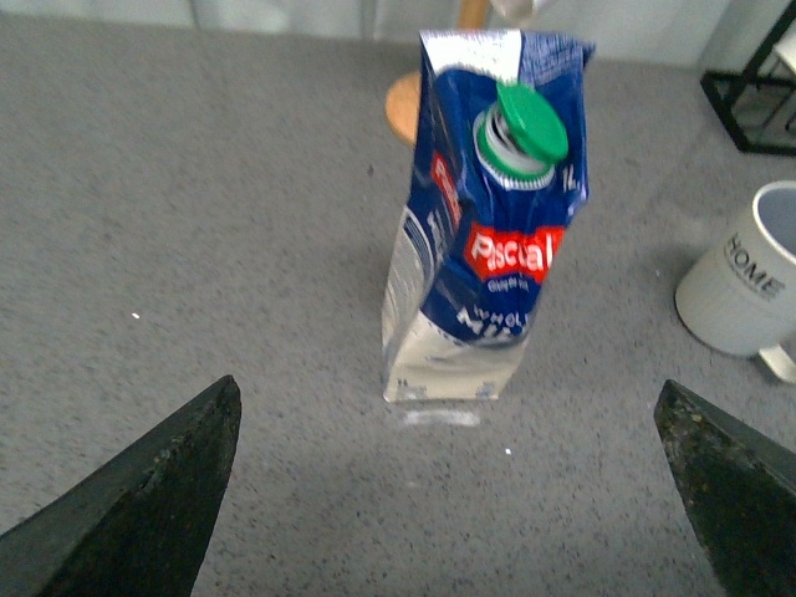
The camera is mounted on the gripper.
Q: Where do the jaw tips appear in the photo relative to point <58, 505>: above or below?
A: The jaw tips appear above point <58, 505> in the photo.
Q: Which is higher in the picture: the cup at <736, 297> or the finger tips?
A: In the picture, the cup at <736, 297> appears higher than the finger tips.
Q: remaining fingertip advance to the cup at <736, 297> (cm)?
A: The axial distance from the jaws to the cup at <736, 297> is 20.1 centimeters.
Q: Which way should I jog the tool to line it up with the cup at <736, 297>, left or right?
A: With the gripper as reference, the cup at <736, 297> sits to the right.
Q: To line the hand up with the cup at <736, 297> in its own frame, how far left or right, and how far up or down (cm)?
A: The sideways and vertical offset from the gripper's axis to the cup at <736, 297> is 21.1 centimeters right and 8.8 centimeters down.
